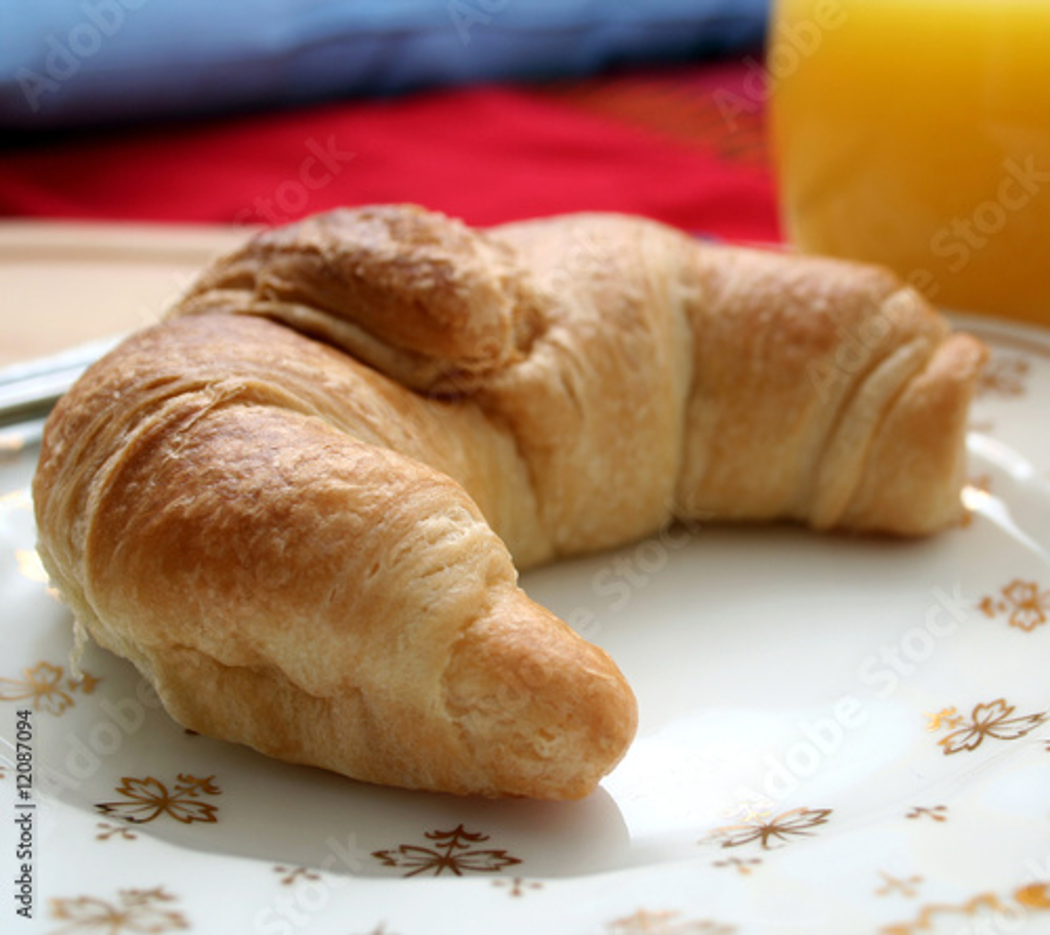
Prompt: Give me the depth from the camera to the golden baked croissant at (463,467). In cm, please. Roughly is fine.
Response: About 26 centimetres.

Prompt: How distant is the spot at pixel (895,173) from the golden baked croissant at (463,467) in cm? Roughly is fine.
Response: About 12 centimetres.

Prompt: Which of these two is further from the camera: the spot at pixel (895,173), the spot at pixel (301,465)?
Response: The spot at pixel (895,173).

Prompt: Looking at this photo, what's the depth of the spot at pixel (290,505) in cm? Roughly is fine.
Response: About 23 centimetres.

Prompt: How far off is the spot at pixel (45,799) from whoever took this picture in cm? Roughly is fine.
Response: About 22 centimetres.

